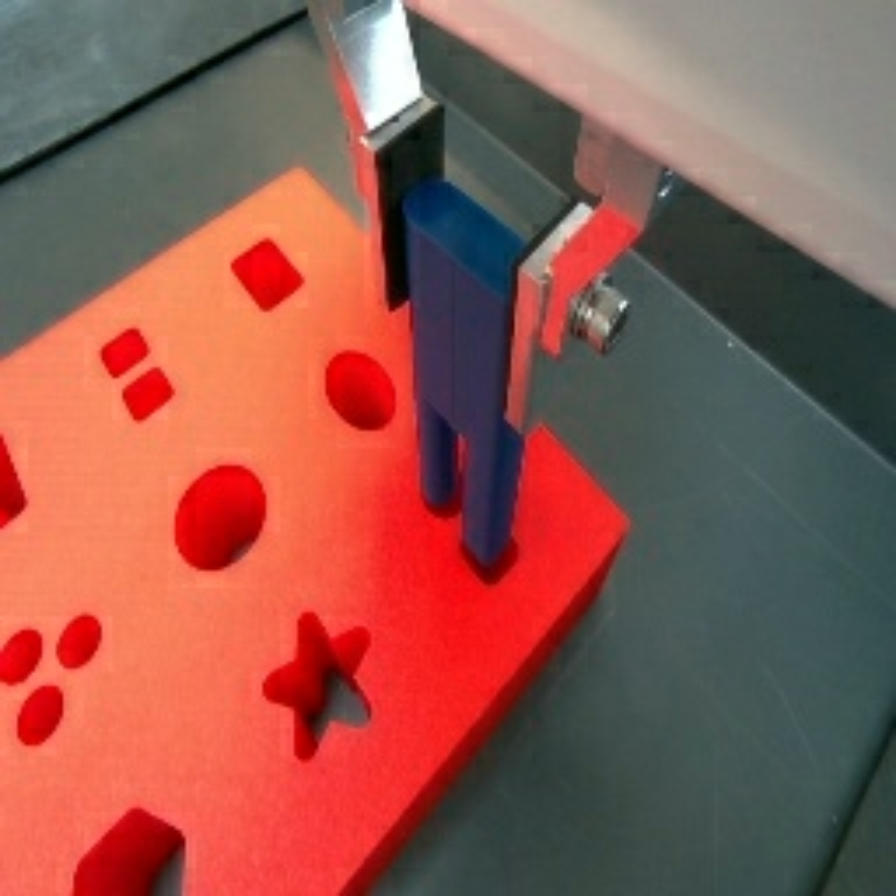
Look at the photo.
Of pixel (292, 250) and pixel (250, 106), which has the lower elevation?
pixel (250, 106)

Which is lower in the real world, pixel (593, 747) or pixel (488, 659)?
pixel (593, 747)

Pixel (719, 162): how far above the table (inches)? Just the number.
7.8

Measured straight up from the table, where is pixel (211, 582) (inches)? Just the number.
2.0

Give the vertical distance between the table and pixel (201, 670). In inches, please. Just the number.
2.0

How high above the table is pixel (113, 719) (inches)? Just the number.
2.0

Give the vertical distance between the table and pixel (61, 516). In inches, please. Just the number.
2.0

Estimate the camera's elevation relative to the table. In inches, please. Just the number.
9.4

